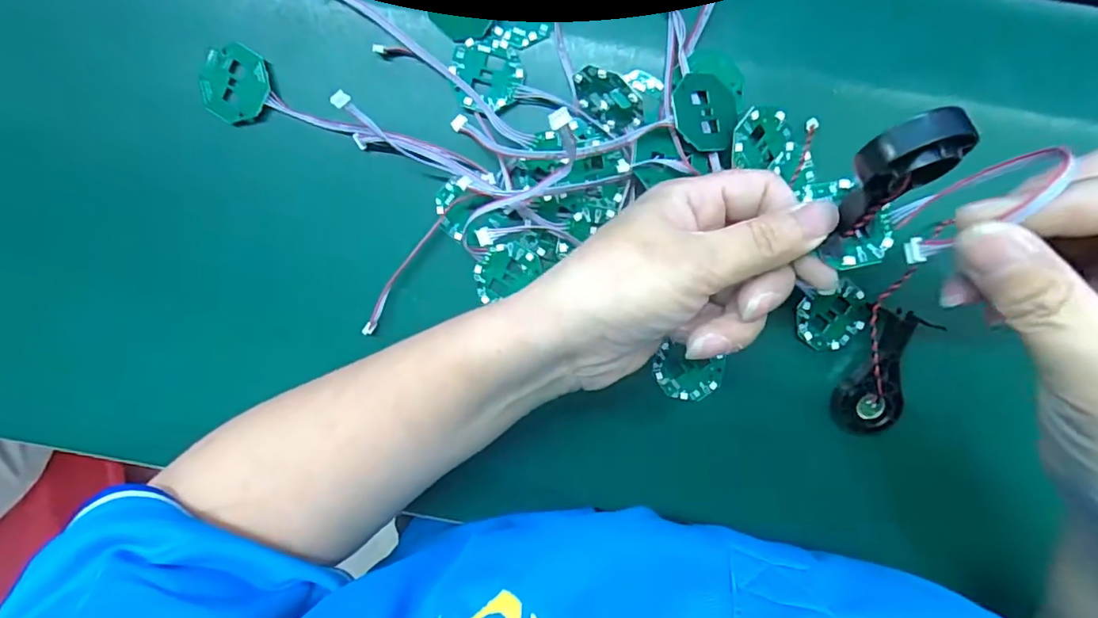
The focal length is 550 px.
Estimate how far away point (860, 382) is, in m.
0.255
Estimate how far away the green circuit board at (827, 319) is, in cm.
26.5
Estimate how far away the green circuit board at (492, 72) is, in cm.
25.7
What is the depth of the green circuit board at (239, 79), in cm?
26.5
